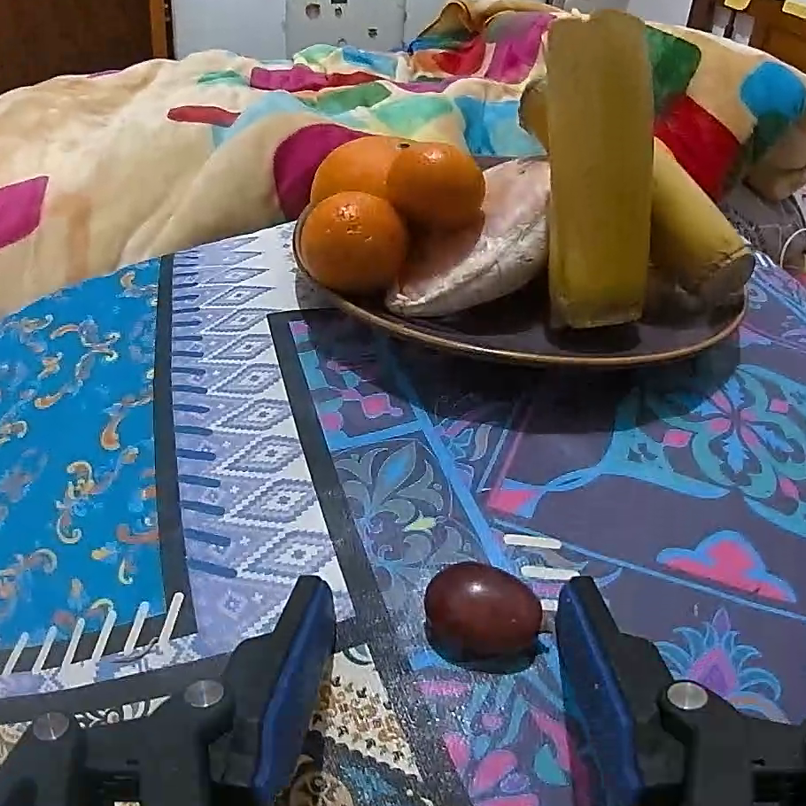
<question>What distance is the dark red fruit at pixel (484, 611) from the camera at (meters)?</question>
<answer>0.112 meters.</answer>
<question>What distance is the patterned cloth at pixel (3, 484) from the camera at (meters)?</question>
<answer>0.139 meters.</answer>
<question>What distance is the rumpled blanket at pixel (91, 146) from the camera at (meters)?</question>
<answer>0.384 meters.</answer>
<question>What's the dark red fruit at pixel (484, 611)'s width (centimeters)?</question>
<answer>2.5 centimeters.</answer>
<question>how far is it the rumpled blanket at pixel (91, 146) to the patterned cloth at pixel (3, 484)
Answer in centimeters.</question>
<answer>44.1 centimeters.</answer>
